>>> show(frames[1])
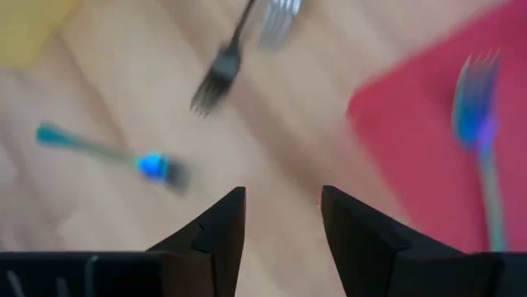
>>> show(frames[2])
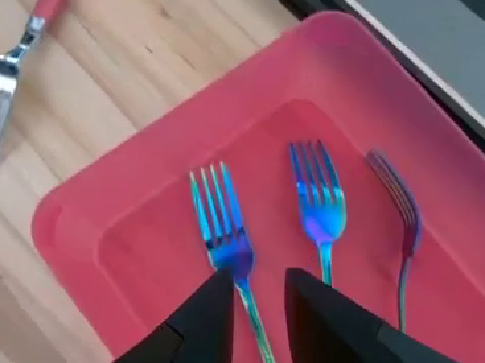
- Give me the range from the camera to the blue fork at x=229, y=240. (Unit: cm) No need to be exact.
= 24
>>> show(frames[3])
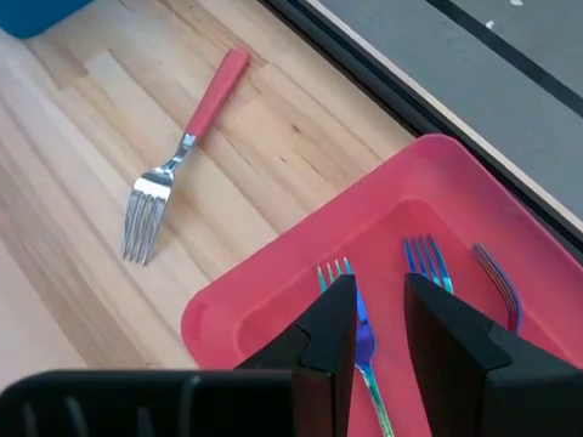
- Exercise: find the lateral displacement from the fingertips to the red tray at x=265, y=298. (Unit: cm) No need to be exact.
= left by 7
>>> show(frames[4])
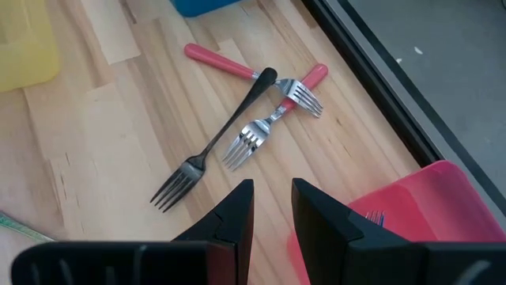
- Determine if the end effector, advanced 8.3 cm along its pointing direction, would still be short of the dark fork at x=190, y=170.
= yes
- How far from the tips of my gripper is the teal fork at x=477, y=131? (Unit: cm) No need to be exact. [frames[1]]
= 19
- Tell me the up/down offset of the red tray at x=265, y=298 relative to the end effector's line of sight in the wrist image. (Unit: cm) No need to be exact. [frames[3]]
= down by 8
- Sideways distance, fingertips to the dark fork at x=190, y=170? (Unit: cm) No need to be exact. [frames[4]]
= left by 8
